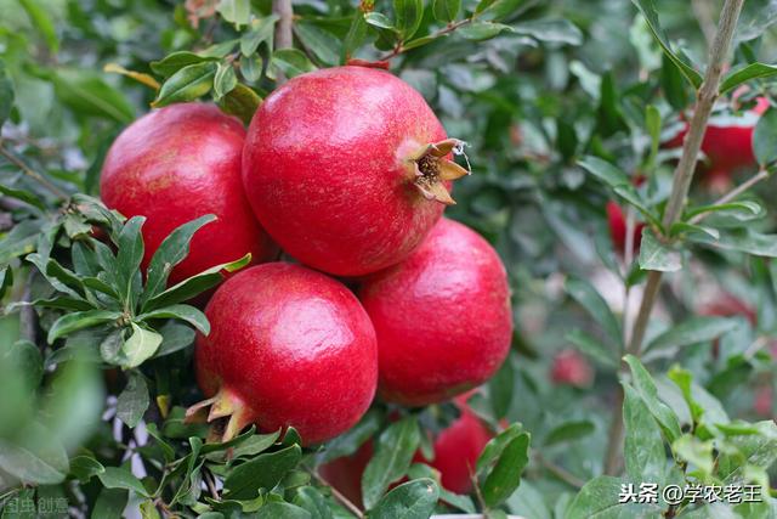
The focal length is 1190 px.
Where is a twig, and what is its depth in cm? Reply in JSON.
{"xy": [435, 35], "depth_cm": 53.6}
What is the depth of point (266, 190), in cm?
49.3
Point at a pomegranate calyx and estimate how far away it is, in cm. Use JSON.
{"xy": [437, 169], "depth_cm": 49.4}
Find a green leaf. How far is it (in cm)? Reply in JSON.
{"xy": [194, 285], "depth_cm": 47.9}
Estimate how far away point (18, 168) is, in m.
0.58
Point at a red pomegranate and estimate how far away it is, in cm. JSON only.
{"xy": [347, 168], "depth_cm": 48.0}
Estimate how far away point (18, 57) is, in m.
0.71
